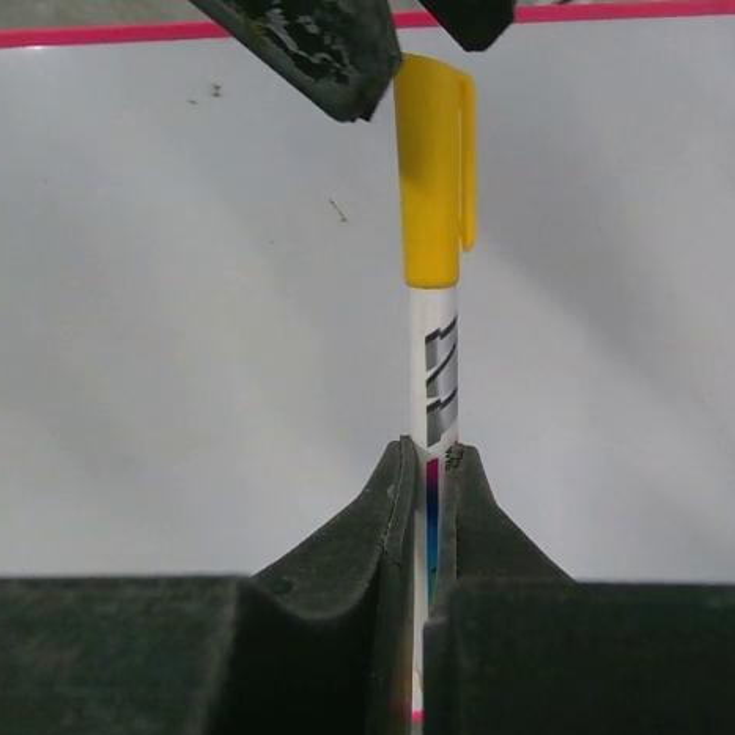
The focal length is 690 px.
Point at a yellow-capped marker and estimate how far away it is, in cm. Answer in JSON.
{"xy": [433, 87], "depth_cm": 12.0}
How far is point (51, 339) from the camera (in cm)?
25.8
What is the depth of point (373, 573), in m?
0.080
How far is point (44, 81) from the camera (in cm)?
24.0
